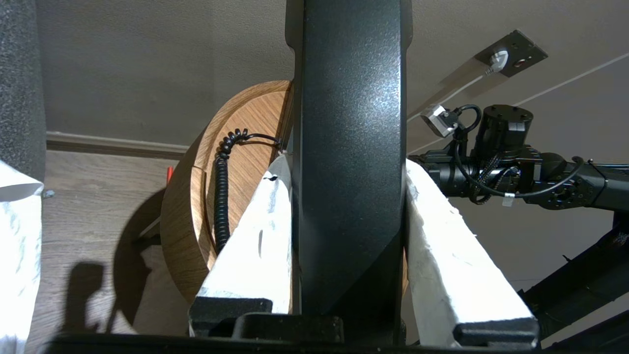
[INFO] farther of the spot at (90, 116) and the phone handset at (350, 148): the spot at (90, 116)
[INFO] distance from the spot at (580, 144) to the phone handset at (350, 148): 94.9 cm
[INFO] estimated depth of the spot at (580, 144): 78.5 cm
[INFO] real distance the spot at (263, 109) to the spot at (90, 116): 40.6 cm
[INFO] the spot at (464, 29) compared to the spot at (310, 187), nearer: the spot at (310, 187)
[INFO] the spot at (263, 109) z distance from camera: 46.4 cm
